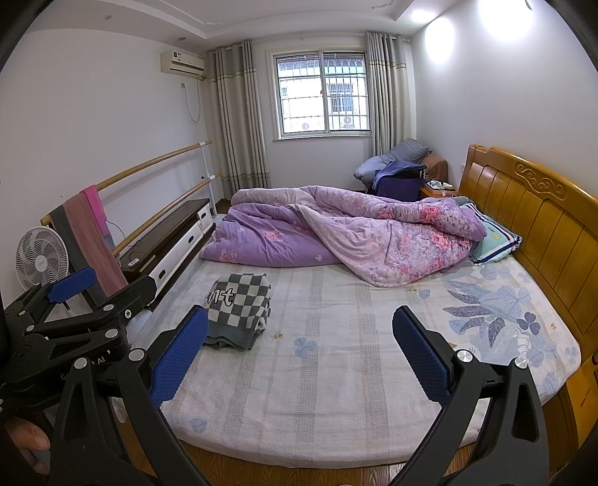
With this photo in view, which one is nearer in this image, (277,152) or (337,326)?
(337,326)

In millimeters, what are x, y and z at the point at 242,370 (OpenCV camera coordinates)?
(-184, 420, 676)

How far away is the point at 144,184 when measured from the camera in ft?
6.24

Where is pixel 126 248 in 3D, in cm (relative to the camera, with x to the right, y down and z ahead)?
(-153.9, 3.7, 166.9)

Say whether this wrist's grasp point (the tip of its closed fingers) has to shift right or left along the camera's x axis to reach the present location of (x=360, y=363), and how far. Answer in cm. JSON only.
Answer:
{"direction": "right", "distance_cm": 20.5}

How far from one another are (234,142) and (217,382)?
3245 millimetres

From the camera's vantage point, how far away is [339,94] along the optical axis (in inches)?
113.03

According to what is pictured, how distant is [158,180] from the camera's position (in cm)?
212.3

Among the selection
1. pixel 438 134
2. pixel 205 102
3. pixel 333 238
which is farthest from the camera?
pixel 205 102

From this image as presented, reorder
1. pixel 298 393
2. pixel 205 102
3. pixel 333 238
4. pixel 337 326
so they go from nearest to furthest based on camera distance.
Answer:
pixel 298 393 < pixel 337 326 < pixel 333 238 < pixel 205 102

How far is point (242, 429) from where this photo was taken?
0.49 metres

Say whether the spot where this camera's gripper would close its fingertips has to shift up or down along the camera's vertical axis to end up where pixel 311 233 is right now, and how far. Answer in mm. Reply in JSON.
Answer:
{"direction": "up", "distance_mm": 96}

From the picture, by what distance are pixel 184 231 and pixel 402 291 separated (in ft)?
6.57

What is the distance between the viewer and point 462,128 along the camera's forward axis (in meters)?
1.61

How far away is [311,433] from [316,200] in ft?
4.73

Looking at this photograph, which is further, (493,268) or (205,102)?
(205,102)

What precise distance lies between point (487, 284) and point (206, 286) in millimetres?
1420

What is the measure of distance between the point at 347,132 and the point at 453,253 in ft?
8.85

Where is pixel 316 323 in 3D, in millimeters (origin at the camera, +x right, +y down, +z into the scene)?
(72, 300, 846)

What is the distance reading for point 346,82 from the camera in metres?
2.76

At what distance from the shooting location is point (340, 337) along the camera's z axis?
2.554 feet

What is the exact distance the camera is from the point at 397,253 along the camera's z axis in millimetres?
1043

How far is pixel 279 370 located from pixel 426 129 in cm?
318.7

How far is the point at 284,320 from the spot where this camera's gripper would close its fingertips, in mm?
786

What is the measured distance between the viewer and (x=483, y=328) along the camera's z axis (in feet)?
2.19

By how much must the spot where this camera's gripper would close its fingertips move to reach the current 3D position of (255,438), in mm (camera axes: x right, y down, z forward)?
(-119, 502, 337)

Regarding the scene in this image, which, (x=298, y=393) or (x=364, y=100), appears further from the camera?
(x=364, y=100)
